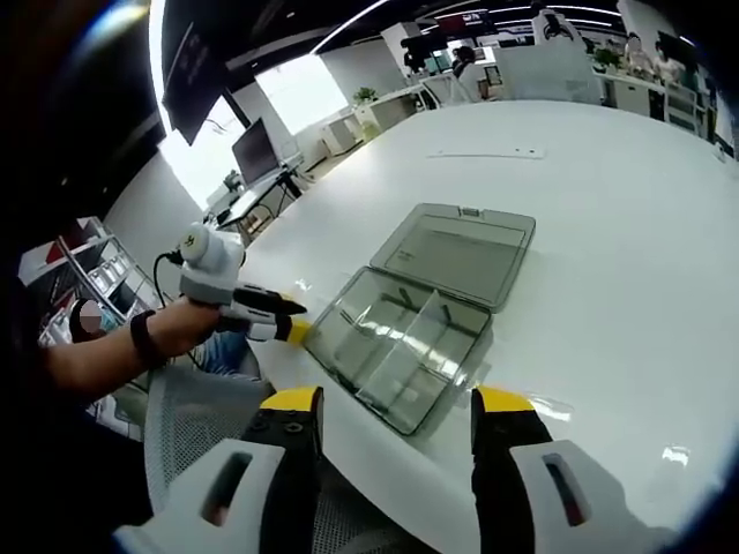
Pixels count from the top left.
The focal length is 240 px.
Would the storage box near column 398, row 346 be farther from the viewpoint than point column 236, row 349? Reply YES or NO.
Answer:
NO
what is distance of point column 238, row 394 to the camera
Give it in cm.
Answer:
around 23.7 centimeters
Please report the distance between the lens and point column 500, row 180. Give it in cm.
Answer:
around 36.6 centimeters
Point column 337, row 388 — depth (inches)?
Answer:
around 9.6 inches
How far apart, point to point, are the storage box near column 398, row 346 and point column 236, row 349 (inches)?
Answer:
around 39.7 inches
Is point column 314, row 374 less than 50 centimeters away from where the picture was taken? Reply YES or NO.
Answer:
YES
